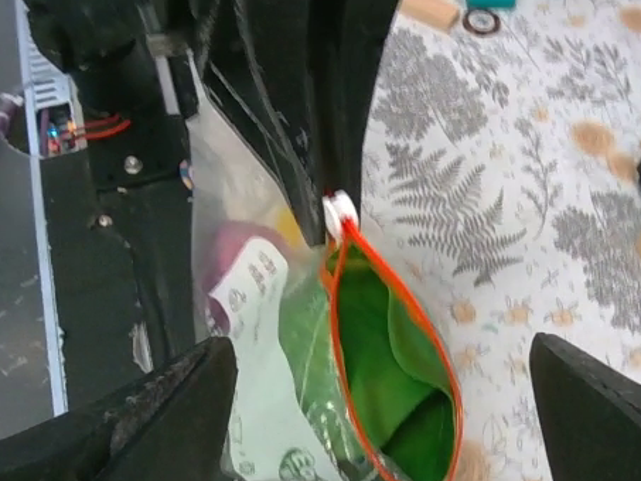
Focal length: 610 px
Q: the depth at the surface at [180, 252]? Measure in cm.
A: The surface at [180, 252] sits about 49.4 cm away.
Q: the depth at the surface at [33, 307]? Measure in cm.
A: The surface at [33, 307] sits about 47.5 cm away.
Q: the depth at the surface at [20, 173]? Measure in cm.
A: The surface at [20, 173] sits about 54.0 cm away.
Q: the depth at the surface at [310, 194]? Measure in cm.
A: The surface at [310, 194] sits about 22.5 cm away.
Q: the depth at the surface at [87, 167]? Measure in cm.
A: The surface at [87, 167] sits about 53.8 cm away.
